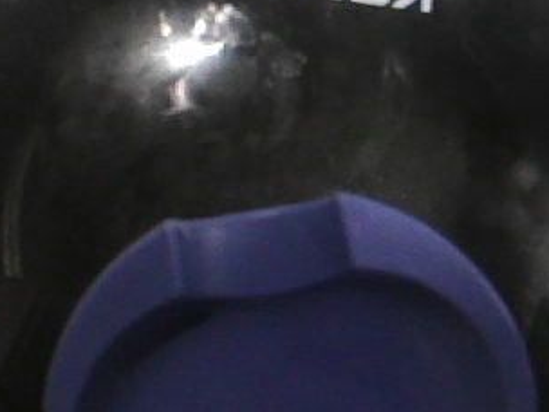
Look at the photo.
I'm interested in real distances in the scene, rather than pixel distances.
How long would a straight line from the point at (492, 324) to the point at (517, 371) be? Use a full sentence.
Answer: A straight line from the point at (492, 324) to the point at (517, 371) would be 0.6 cm long.
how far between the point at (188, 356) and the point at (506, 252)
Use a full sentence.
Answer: Between the point at (188, 356) and the point at (506, 252), the distance is 6.9 cm.
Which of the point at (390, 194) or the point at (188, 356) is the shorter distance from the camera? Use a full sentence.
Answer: Depth-wise, of the point at (390, 194) and the point at (188, 356), the nearer is the point at (188, 356).
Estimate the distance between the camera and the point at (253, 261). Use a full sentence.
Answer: In camera coordinates, the point at (253, 261) has a depth of 9.4 cm.
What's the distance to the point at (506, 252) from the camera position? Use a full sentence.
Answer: The camera is separated from the point at (506, 252) by 14.5 cm.
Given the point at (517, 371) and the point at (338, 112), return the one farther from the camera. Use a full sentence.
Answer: When the point at (517, 371) and the point at (338, 112) are compared by camera distance, the farther is the point at (338, 112).
